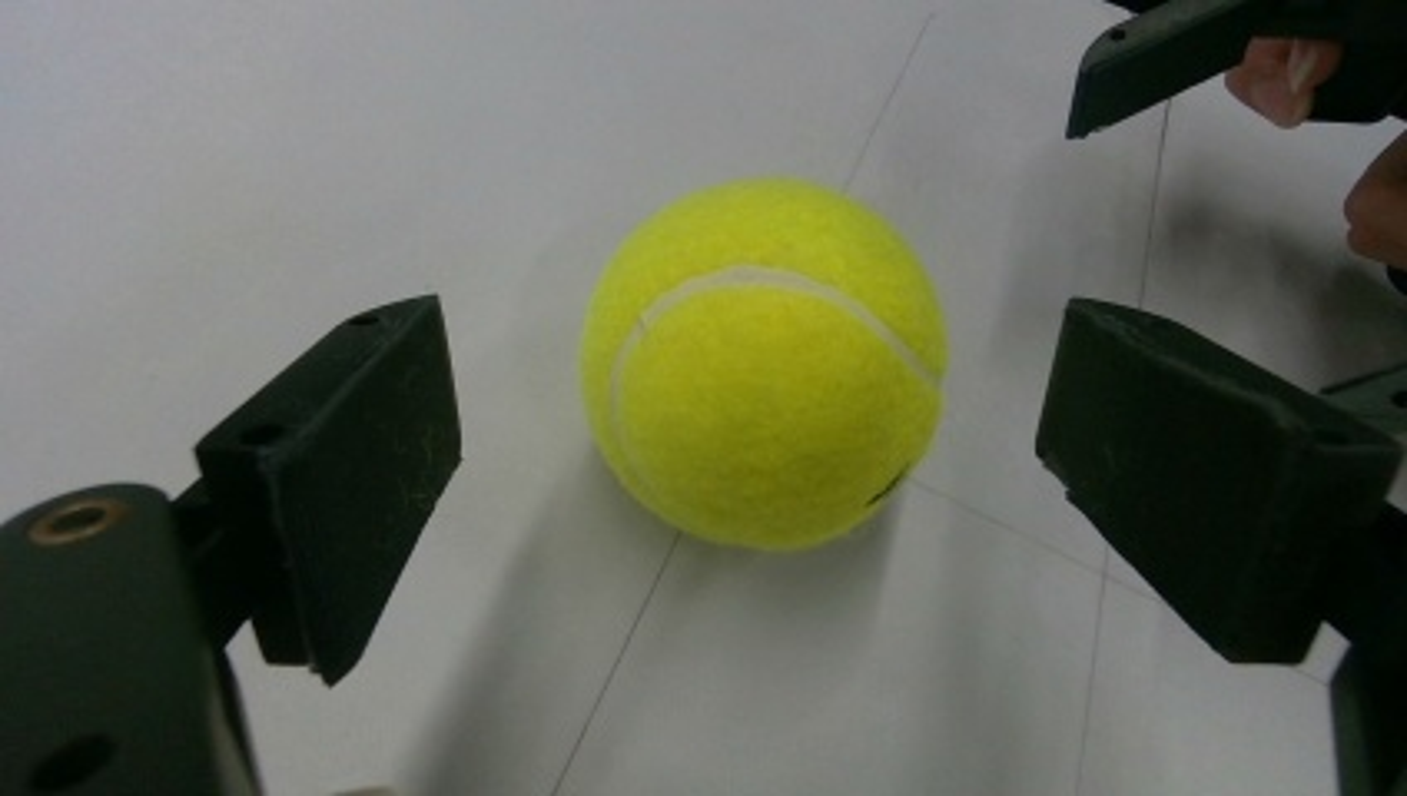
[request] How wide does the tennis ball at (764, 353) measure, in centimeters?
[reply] 5.8 centimeters.
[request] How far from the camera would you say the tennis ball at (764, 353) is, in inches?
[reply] 4.0 inches.
